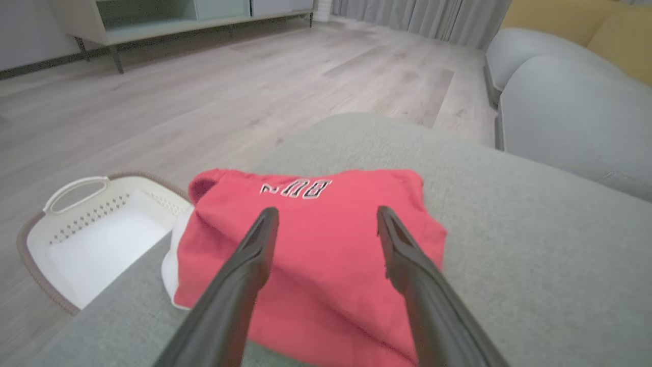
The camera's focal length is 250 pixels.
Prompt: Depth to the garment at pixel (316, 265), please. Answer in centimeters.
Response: ~12.1 centimeters

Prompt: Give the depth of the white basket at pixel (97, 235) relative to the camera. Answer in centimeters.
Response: ~49.0 centimeters

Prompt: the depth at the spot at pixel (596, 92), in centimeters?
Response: ~67.2 centimeters

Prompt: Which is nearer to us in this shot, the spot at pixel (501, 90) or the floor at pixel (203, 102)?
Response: The floor at pixel (203, 102)

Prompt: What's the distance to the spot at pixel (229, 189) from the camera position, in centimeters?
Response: ~17.2 centimeters

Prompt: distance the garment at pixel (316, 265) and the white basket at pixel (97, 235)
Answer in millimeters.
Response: ~593 millimeters

